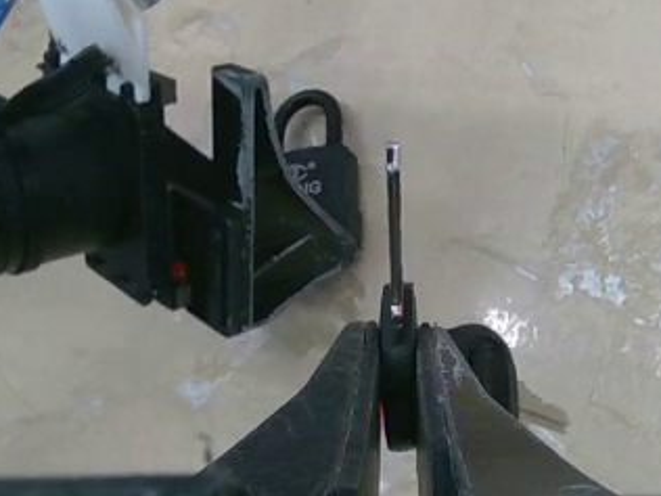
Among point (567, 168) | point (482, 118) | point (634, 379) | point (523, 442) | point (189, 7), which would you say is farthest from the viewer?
point (189, 7)

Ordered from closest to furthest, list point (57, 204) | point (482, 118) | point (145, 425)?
point (57, 204)
point (482, 118)
point (145, 425)

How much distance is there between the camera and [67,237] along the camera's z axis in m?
0.300

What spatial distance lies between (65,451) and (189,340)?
0.092 metres

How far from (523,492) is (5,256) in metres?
0.248

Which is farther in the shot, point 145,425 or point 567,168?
point 145,425

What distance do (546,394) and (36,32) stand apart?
0.423 meters

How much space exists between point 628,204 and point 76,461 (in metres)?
0.309

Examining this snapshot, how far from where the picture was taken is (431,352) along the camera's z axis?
4.87 inches

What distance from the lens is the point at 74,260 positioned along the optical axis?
0.489m

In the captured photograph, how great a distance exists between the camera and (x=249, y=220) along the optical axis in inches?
12.00

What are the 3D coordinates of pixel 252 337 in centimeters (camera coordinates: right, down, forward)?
(-3.8, 4.4, 41.3)

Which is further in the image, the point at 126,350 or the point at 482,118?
the point at 126,350

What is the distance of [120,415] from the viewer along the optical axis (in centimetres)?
44.0

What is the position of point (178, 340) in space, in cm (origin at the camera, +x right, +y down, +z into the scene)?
(-7.8, 4.8, 43.5)

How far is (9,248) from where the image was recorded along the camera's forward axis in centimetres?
28.6

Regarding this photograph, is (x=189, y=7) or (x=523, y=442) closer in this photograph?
(x=523, y=442)

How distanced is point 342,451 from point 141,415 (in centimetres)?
36.3

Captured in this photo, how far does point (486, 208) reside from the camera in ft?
1.219

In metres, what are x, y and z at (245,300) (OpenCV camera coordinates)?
(-0.032, 0.020, 0.317)

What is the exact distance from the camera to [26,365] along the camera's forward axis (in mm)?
483

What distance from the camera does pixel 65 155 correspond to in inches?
11.55

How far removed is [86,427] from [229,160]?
0.706 ft
